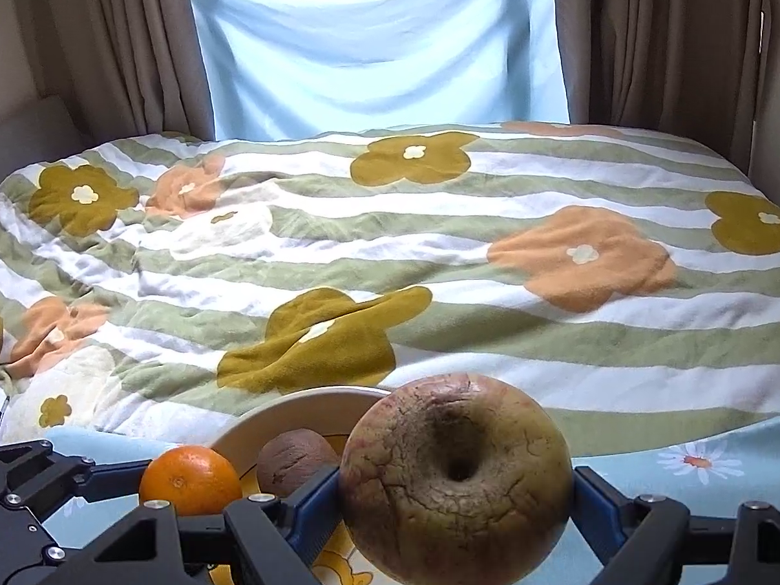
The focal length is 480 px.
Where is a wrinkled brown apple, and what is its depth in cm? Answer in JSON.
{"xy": [456, 476], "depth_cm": 11.9}
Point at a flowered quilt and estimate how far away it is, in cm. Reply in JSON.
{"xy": [144, 287], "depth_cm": 79.7}
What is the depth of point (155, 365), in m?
0.64
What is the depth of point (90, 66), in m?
0.98
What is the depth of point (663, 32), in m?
0.96
